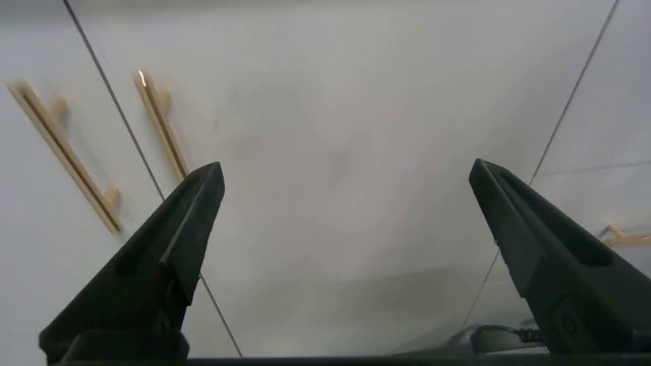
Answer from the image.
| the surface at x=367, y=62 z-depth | 255 millimetres |
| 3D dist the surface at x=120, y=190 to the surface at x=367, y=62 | 250 millimetres |
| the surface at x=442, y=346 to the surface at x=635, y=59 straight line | 588 millimetres |
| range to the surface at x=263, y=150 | 297 millimetres |
